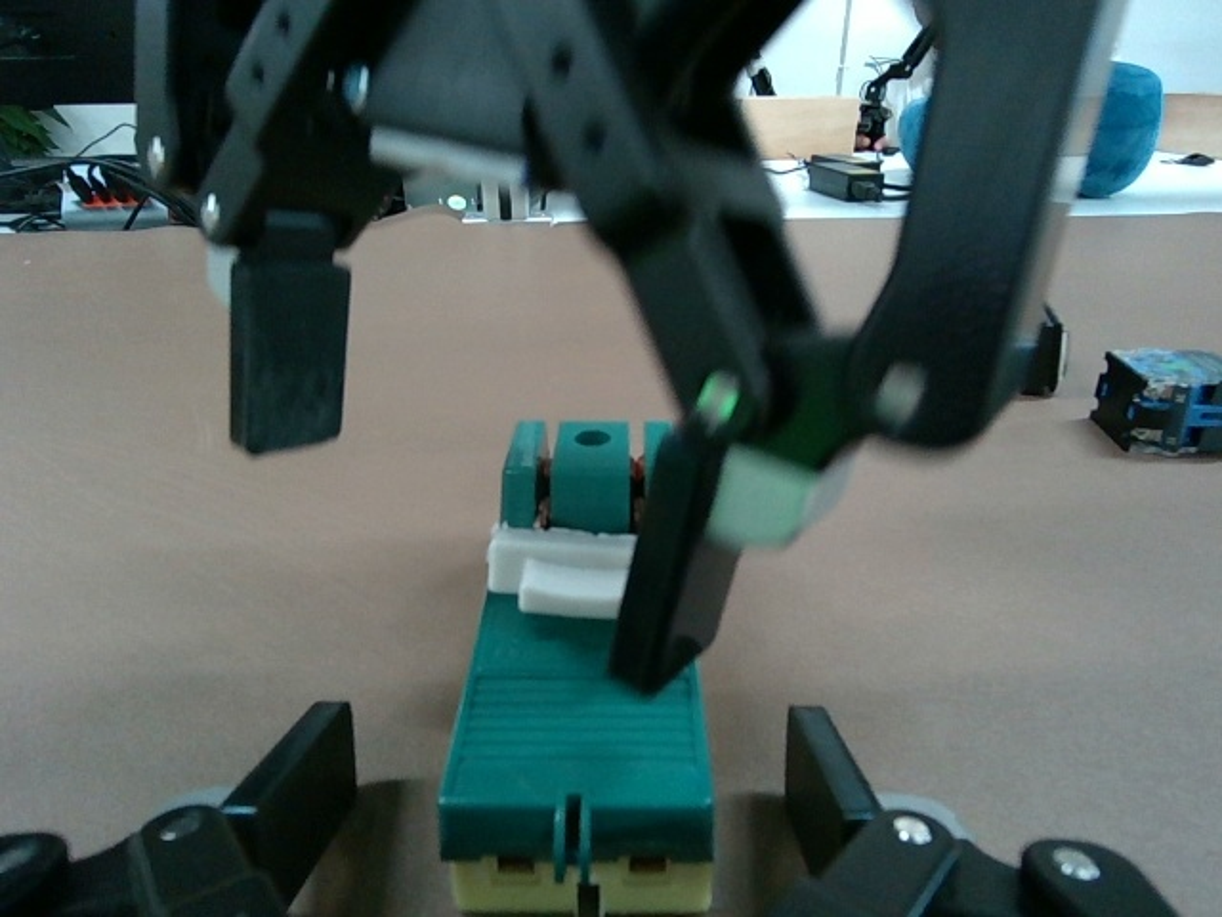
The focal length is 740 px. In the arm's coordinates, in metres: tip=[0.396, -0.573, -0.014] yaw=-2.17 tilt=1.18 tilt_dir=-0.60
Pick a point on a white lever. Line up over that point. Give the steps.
White lever: at (558, 570)
Spot straight below the gripper: (570, 746)
Error right in the picture ≈ 0.001 m
Error up in the picture ≈ -0.004 m
Picture right, in the arm's axes = (cos(yaw), sin(yaw)) = (cos(-2.17), sin(-2.17)) = (-0.564, -0.826)
Picture up, in the arm's axes = (-sin(yaw), cos(yaw)) = (0.826, -0.564)
Move = error right × picture right + error up × picture up = 0.001 × (-0.564, -0.826) + (-0.004) × (0.826, -0.564) = (-0.004, 0.001) m
New position = tip + move = (0.396, -0.573) + (-0.004, 0.001) = (0.392, -0.572) m
Distance to move = √((-0.004)² + 0.001²) = 0.004 m
Lined up to begin with (within 0.02 m)? 0.004 < 0.02, so yes
